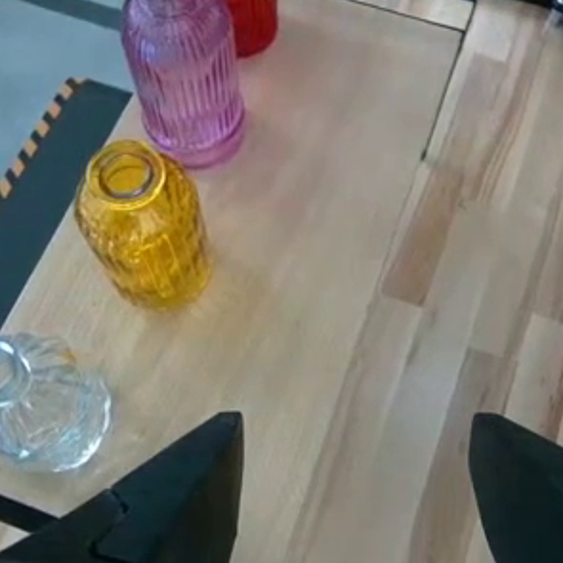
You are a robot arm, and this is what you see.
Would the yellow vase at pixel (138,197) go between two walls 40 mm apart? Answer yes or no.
No
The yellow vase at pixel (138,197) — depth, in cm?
29
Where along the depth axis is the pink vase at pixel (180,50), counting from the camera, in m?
0.33
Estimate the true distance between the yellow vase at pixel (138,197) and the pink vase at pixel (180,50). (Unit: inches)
4
